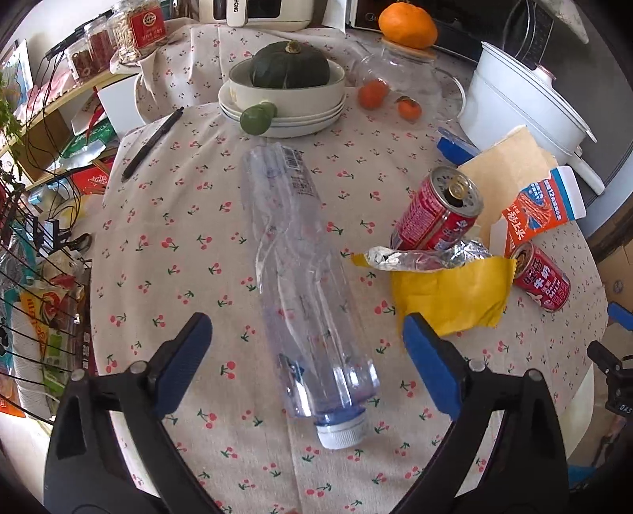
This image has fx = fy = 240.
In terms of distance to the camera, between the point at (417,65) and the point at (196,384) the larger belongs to the point at (417,65).
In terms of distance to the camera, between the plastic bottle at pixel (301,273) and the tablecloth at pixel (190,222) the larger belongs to the tablecloth.
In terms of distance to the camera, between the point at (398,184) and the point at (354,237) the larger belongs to the point at (398,184).
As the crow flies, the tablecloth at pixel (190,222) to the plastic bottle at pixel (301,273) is 5 inches.
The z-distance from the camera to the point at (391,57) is 9 inches.
